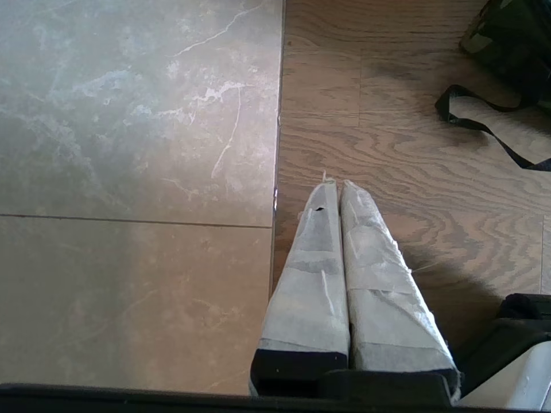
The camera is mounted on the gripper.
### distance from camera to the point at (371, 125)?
about 60.3 cm

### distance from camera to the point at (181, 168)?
about 61.6 cm

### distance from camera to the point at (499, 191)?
about 58.3 cm

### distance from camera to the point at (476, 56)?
about 58.1 cm

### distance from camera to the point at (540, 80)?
about 49.8 cm

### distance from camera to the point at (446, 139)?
about 59.3 cm

